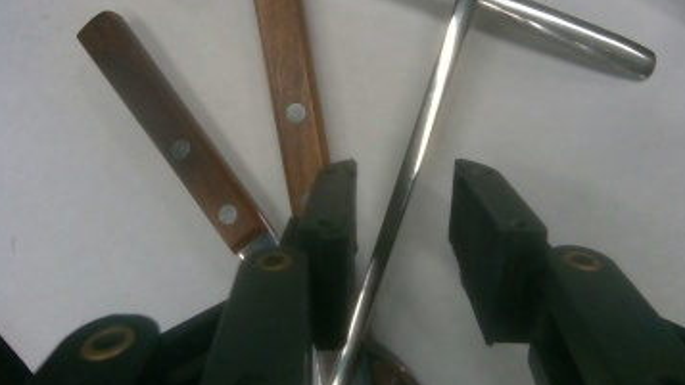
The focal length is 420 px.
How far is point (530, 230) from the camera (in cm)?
6.9
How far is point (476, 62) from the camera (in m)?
0.134
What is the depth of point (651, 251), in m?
0.117
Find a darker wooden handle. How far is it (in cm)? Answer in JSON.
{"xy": [106, 37], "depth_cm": 14.2}
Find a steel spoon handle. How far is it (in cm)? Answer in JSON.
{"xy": [428, 102], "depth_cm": 13.3}
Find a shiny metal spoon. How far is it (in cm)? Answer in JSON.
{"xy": [584, 37], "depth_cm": 13.0}
